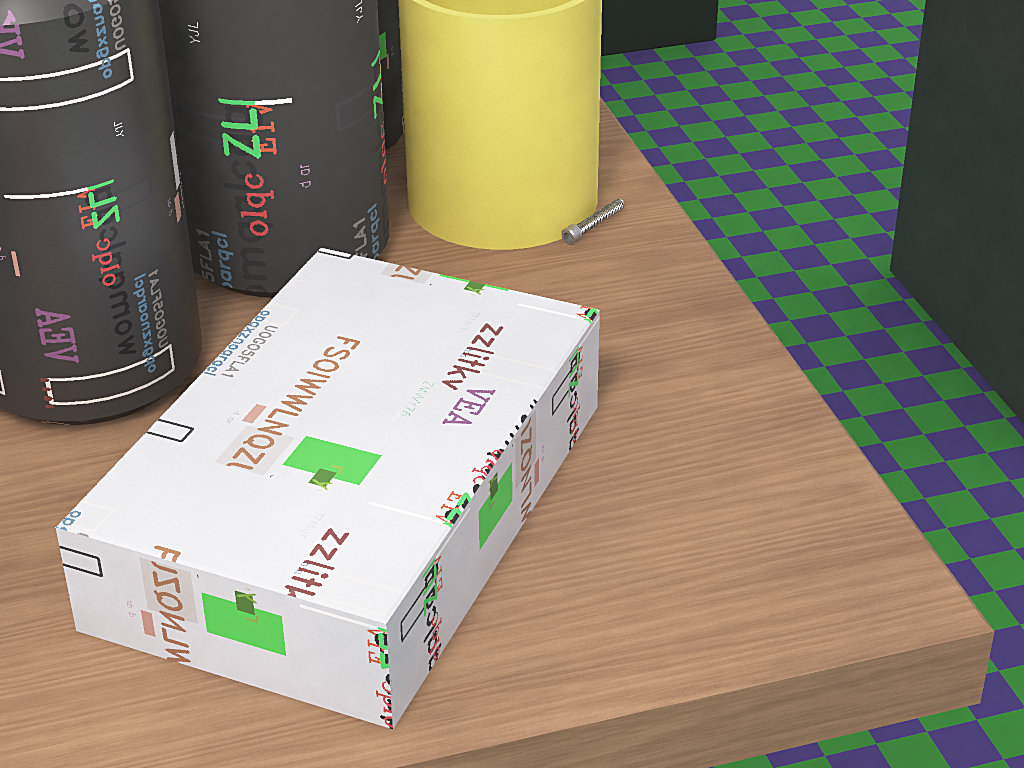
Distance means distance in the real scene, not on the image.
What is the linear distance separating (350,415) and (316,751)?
0.09 meters

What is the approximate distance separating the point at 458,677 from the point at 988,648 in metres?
0.14

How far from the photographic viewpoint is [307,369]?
1.641ft

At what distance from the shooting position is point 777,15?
9.699 ft

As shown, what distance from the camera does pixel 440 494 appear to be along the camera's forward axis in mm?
456

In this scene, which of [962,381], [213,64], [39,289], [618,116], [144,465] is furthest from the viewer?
[618,116]

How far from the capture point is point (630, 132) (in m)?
2.64

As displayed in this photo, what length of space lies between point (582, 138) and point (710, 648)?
0.21 metres

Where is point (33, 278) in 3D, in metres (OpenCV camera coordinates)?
(-0.131, -0.029, 0.504)

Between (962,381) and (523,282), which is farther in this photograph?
(962,381)

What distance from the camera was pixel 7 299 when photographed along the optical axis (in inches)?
20.05

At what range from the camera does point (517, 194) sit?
23.86 inches

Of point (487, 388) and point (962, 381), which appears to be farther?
point (962, 381)

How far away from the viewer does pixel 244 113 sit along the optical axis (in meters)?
0.55

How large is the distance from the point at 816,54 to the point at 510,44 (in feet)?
7.71

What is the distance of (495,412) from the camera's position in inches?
19.05

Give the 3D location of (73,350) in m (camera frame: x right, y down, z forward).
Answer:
(-0.124, -0.009, 0.518)
